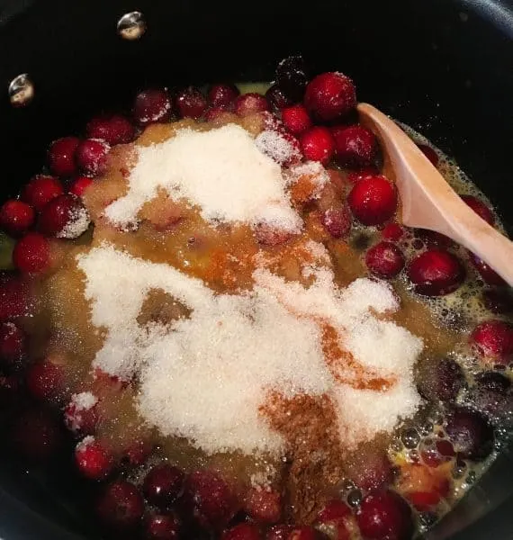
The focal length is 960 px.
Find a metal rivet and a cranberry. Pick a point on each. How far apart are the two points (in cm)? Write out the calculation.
Metal rivet: pixel (21, 91), depth ≈ 32.4 cm
Cranberry: pixel (436, 273), depth ≈ 33.3 cm
Gap across the image ≈ 15.5 cm
Depth gap = 33.3 − 32.4 = 0.9 cm
Total distance = √(gap across the image² + depth gap²) = √(15.5² + 0.9²) = 15.5 cm
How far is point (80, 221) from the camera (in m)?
0.336
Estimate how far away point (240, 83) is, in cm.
37.8
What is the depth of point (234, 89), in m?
0.373
